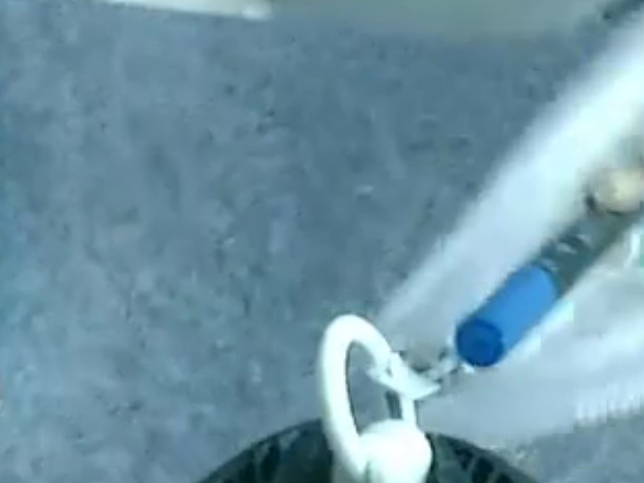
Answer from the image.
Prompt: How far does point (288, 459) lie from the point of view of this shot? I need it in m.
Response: The camera sees point (288, 459) at a depth of 0.118 m.

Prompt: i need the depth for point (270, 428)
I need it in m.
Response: Looking through the camera, point (270, 428) is about 0.294 m away.

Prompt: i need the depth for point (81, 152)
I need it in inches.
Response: The z-distance from the camera to point (81, 152) is 12.6 in.

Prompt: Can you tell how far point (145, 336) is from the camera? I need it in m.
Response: The estimated depth of point (145, 336) from the camera is 0.301 m.

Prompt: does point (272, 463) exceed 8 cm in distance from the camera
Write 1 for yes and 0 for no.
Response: 1

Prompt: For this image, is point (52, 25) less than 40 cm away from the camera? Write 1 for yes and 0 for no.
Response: 1

